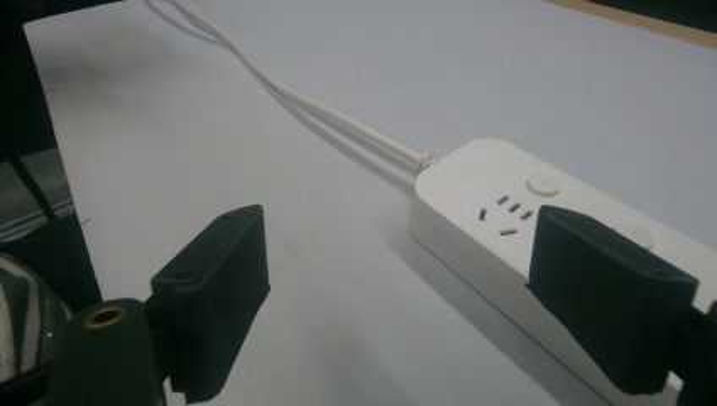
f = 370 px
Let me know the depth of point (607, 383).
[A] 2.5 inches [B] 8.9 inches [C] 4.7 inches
C
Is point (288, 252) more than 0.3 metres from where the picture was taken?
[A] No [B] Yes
A
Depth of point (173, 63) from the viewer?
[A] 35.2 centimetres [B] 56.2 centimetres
A
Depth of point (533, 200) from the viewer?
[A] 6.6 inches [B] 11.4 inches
A
